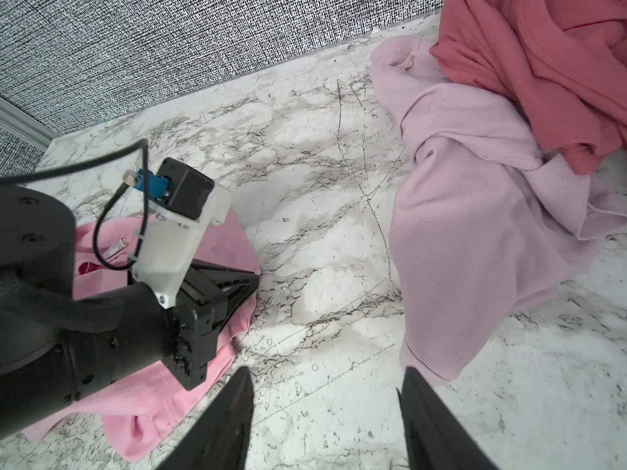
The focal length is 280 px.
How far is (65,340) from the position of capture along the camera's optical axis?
15.3 cm

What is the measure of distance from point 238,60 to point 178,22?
0.322ft

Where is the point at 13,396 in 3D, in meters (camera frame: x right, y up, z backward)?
(-0.131, -0.067, -0.132)

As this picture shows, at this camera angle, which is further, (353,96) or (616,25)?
(353,96)

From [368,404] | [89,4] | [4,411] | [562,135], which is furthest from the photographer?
[89,4]

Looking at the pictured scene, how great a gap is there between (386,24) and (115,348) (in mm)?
502

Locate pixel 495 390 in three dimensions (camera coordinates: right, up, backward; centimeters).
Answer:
(13.3, -10.6, -19.8)

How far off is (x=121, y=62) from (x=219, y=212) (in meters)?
0.50

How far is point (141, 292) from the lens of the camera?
20.2cm

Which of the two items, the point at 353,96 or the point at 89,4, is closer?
the point at 353,96

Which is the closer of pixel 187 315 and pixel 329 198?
pixel 187 315

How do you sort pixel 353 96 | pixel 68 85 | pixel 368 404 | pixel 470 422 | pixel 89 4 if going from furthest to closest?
pixel 68 85 > pixel 89 4 > pixel 353 96 > pixel 368 404 > pixel 470 422

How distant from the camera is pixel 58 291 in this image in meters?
0.13

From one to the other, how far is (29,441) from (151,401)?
19.8 centimetres

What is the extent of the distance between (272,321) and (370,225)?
137 millimetres

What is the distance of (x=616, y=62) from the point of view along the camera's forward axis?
6.74 inches

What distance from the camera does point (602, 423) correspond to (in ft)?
0.56

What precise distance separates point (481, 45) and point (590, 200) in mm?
148

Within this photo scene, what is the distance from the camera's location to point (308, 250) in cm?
30.5

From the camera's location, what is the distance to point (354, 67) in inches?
15.34

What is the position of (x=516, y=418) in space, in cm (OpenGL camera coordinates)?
(14.1, -11.9, -18.9)

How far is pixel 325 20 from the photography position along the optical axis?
1.403 feet

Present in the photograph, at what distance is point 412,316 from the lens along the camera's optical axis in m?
0.20
